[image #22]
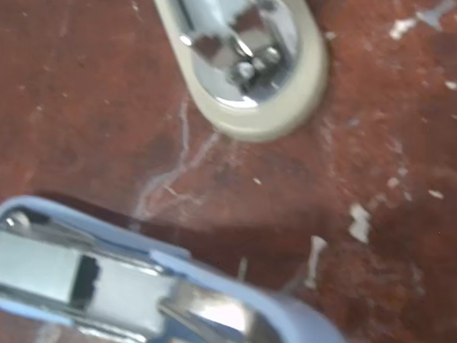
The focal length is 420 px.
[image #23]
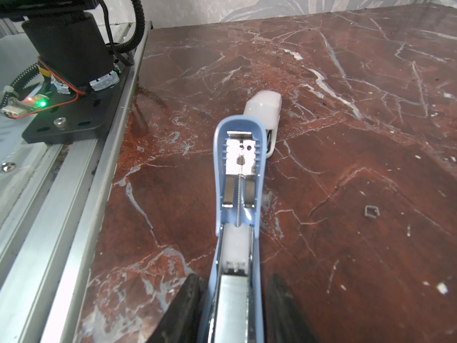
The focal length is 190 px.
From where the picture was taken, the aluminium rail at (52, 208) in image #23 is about 13cm away.
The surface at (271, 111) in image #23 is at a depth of 14cm.
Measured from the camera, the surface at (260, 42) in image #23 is 34cm away.
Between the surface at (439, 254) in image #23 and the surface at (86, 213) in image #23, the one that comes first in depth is the surface at (439, 254) in image #23.
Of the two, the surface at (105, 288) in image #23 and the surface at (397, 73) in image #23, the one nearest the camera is the surface at (105, 288) in image #23.
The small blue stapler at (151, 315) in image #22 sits 10cm from the camera.
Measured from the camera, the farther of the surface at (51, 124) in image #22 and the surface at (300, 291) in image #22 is the surface at (51, 124) in image #22.
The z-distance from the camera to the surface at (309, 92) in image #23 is 22cm.
